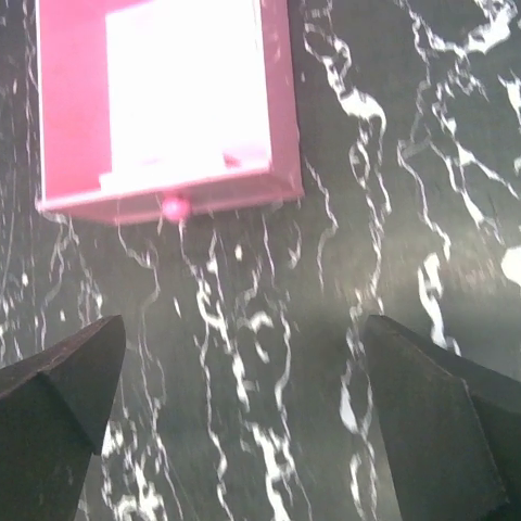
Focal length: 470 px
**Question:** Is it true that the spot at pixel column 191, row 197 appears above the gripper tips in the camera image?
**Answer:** yep

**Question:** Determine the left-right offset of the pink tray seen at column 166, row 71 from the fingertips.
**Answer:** 4.9 cm to the left

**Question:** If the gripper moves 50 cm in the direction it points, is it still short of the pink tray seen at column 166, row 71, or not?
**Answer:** nope

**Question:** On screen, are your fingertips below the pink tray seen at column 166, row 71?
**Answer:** yep

